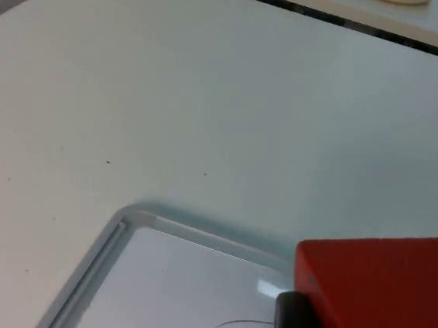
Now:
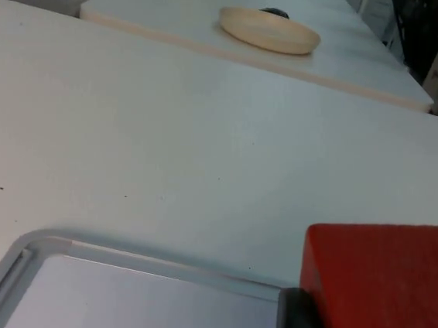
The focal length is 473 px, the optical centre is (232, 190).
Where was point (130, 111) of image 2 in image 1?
[222, 84]
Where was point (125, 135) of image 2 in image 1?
[214, 110]
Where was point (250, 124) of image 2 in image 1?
[336, 98]
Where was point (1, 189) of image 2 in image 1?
[108, 163]
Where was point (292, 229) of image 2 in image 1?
[355, 215]
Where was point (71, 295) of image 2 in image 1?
[152, 264]
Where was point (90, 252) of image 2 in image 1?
[171, 227]
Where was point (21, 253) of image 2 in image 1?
[117, 225]
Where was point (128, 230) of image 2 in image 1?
[204, 207]
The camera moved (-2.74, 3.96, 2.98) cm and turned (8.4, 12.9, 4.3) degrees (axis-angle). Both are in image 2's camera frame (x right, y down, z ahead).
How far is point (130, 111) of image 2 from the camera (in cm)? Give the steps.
Same point in image 1: (222, 84)
Lens distortion: small
Corrected for the turn = (222, 84) rotated by (-8.4, -12.9, -4.3) degrees = (109, 158)
Disparity in y = 158 − 111 = 47 px
Pixels from centre = 158 − 190 = -32 px
Depth = (focal length × move down − pixels from centre × move ahead) / disparity = (473 × 3.96 − (-32) × 2.98) / 47 = (1873.08 − (-95.36)) / 47 = 1968.44 / 47 = 41.9 cm
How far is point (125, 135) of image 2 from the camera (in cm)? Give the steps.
Same point in image 1: (214, 110)
Lens distortion: small
Corrected for the turn = (214, 110) rotated by (-8.4, -12.9, -4.3) degrees = (102, 184)
Disparity in y = 184 − 135 = 49 px
Pixels from centre = 184 − 190 = -6 px
Depth = (focal length × move down − pixels from centre × move ahead) / disparity = (473 × 3.96 − (-6) × 2.98) / 49 = (1873.08 − (-17.88)) / 49 = 1890.96 / 49 = 38.6 cm
